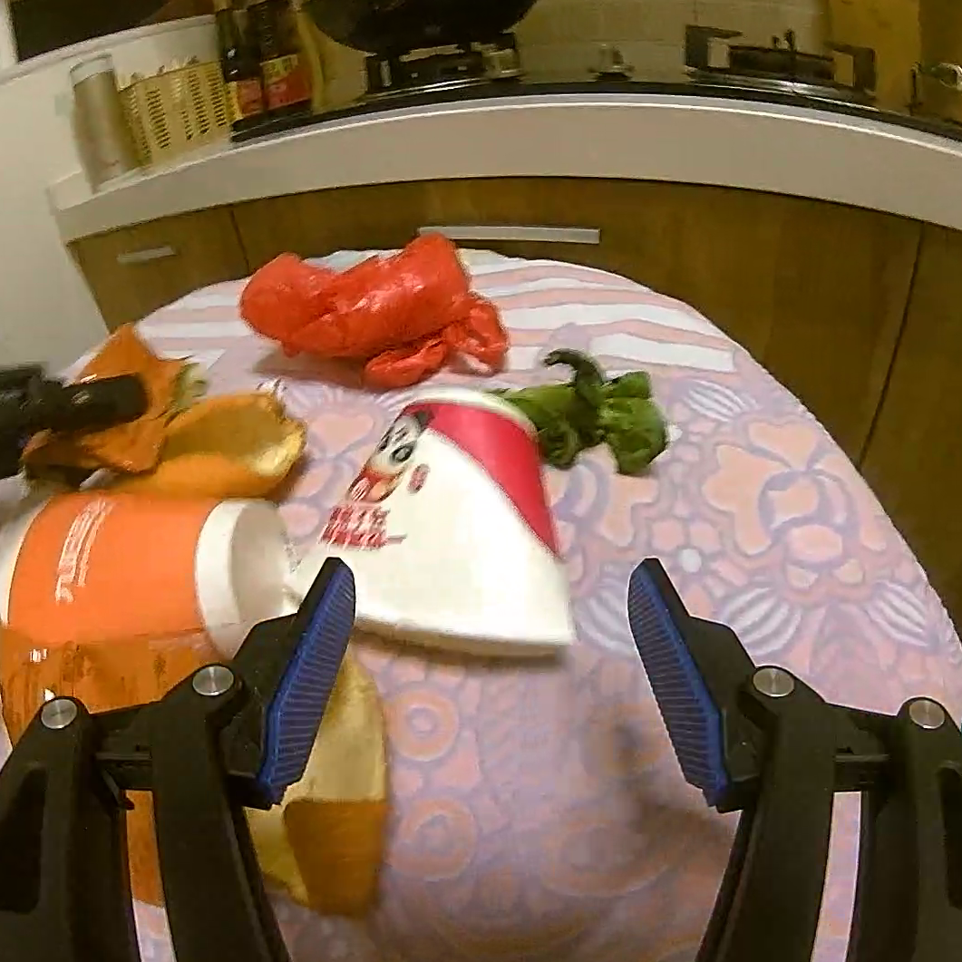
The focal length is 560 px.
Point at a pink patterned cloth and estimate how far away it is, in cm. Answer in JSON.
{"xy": [554, 864], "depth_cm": 10.7}
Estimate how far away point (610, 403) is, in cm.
20.5
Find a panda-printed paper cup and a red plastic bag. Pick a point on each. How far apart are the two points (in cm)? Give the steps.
Panda-printed paper cup: at (443, 533), depth ≈ 15.5 cm
Red plastic bag: at (398, 312), depth ≈ 25.0 cm
Offset in the image plane ≈ 9.0 cm
Depth offset = 25.0 - 15.5 = 9.5 cm
Total distance = √(offset in the image plane² + depth offset²) = √(9.0² + 9.5²) = 13.1 cm
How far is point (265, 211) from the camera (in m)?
0.460
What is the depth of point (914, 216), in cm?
25.3
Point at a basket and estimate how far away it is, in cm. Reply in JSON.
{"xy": [177, 111], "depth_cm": 64.7}
